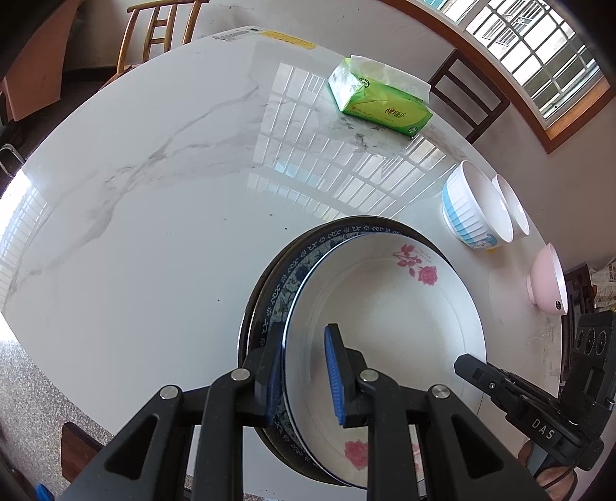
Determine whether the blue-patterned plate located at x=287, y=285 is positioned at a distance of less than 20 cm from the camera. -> Yes
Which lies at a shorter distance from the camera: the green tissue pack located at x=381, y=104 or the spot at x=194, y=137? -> The spot at x=194, y=137
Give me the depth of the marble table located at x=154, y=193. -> 15.0 cm
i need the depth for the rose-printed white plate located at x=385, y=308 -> 15.2 cm
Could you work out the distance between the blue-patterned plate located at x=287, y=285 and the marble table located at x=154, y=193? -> 12.7 cm
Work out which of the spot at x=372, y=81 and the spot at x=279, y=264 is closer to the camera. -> The spot at x=279, y=264
